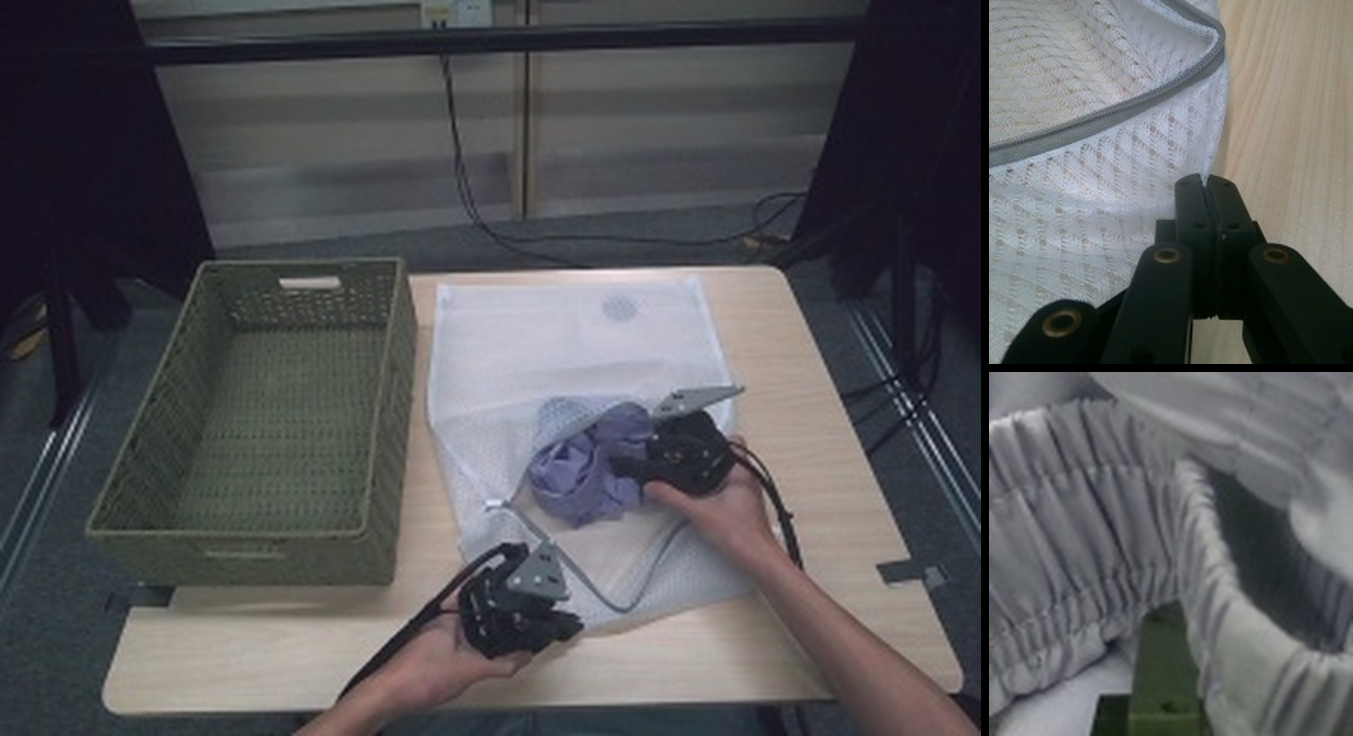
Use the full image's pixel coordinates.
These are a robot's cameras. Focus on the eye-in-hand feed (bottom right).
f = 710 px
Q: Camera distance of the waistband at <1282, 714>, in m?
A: 0.069m.
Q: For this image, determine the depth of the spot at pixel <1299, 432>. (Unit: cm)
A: 7.9cm.
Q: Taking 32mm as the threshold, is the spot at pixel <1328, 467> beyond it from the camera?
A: Yes.
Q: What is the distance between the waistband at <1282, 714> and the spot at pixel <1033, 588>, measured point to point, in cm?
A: 5.3cm.
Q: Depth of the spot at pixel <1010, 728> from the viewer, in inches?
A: 4.4in.
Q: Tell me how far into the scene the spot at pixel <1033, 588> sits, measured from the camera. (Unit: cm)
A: 11.0cm.
